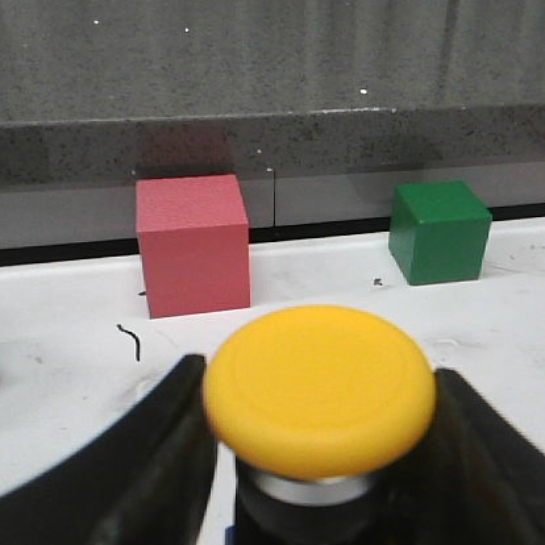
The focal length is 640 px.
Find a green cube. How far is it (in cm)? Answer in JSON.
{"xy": [440, 224], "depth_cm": 39.2}
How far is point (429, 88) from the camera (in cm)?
44.9
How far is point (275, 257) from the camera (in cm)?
43.5
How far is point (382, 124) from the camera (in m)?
0.417
